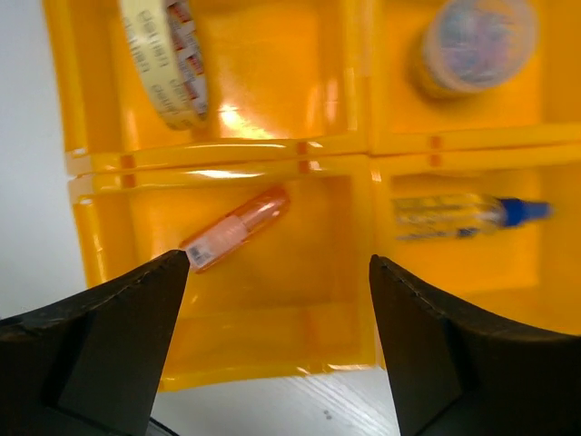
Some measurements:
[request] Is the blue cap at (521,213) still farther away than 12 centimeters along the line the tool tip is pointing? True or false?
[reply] false
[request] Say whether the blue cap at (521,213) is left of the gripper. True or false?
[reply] false
